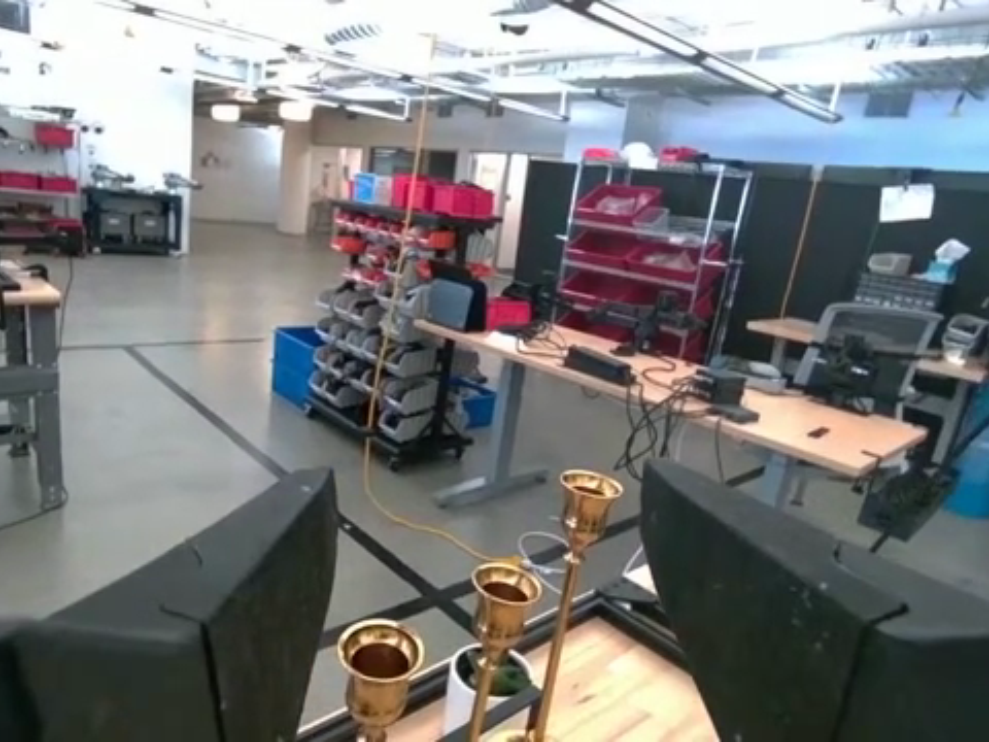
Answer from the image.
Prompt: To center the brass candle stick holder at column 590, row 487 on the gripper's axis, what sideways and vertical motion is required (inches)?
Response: Right 2.8 in; down 4.7 in

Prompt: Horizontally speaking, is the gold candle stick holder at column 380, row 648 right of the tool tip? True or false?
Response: False

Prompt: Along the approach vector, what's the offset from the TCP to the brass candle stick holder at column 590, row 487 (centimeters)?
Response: 21.6 cm

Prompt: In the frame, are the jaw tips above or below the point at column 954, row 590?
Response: Above

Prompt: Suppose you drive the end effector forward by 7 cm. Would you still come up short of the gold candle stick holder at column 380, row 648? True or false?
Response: True

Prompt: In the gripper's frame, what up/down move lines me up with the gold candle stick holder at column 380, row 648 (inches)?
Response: Down 5.2 in

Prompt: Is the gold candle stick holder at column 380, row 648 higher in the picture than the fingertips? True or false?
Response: False

